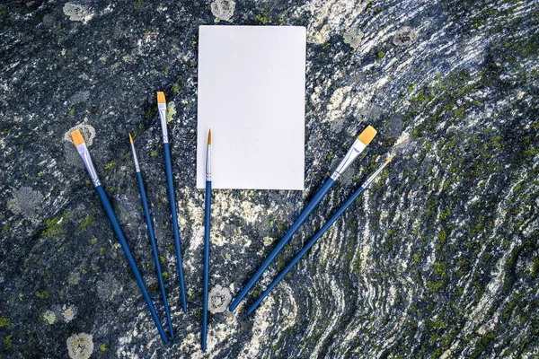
How much distance separates the camera from the metal ferrule @ [88, 163]?
[A] 122.1 cm [B] 60.3 cm [C] 247.2 cm
Answer: B
Distance, the thin pointed paintbrush @ [206, 239] to the paintbrush @ [172, 191]?
[A] 3.1 cm [B] 5.4 cm
Answer: B
How far is the thin pointed paintbrush @ [206, 239] from where the picture was taken?
[A] 60.2 cm [B] 93.8 cm
Answer: A
Estimate depth: the blank white paper @ [251, 105].
[A] 31.3 cm [B] 7.9 cm [C] 62.3 cm [D] 15.7 cm
Answer: C
distance from camera to point [453, 57]?
[A] 34.3 cm [B] 109.5 cm [C] 61.3 cm
Answer: C
Depth estimate for point [226, 169], please.
[A] 62.0 cm [B] 43.7 cm
Answer: A
Distance of the paintbrush @ [172, 191] from camera < 90 cm?
[A] No [B] Yes
Answer: B
Point [44, 222] is how far from the camera?
[A] 121.3 cm [B] 61.2 cm
Answer: B
